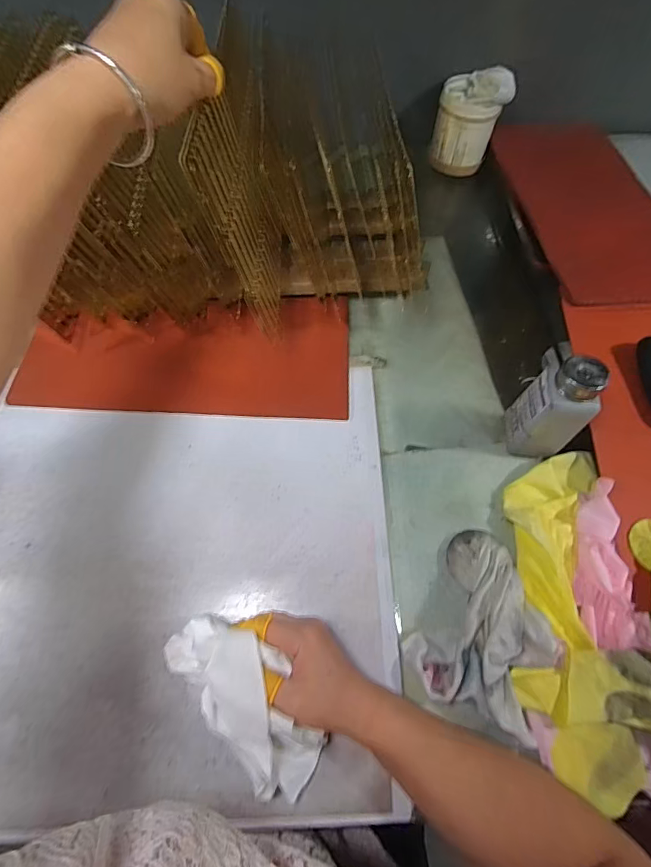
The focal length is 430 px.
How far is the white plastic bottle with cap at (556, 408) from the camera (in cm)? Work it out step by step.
Endpoints: (589, 357), (522, 456)
Real span ≈ 12.2 cm
Apparent span = √((589 − 522)² + (456 − 357)²) = 120 px
Distance from the camera = focal length × real span / apparent span = 430 × 12.2 / 120 = 43.7 cm
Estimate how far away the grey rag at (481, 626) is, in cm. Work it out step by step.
Endpoints: (508, 549), (435, 704)
Real span ≈ 15.1 cm
Apparent span = √((508 − 435)² + (704 − 549)²) = 171 px
Distance from the camera = focal length × real span / apparent span = 430 × 15.1 / 171 = 38.0 cm
